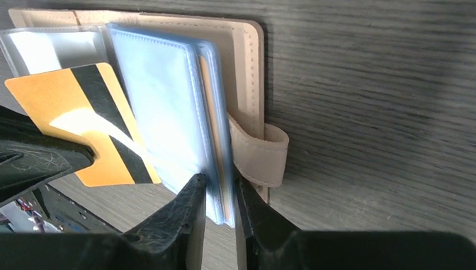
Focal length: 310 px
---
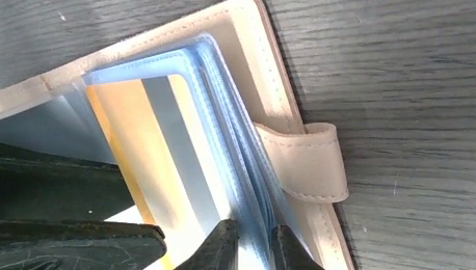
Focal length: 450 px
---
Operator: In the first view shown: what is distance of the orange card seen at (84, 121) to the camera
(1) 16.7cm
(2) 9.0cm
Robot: (1)
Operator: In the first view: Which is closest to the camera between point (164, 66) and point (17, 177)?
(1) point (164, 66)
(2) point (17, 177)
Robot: (1)
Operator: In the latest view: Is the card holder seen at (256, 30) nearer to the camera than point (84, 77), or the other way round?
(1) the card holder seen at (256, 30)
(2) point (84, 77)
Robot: (1)
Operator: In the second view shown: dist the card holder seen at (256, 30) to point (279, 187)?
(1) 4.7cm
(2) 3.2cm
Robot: (1)
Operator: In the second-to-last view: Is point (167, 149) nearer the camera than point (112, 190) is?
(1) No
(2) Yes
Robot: (2)
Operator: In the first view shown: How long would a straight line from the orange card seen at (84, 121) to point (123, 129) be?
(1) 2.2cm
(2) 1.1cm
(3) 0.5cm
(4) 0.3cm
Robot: (1)
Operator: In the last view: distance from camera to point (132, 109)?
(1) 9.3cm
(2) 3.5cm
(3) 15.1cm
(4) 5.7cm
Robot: (3)
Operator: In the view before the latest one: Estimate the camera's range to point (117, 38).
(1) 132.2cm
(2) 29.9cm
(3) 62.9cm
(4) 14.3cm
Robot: (4)
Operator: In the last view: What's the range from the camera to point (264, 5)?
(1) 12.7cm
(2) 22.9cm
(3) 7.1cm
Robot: (1)
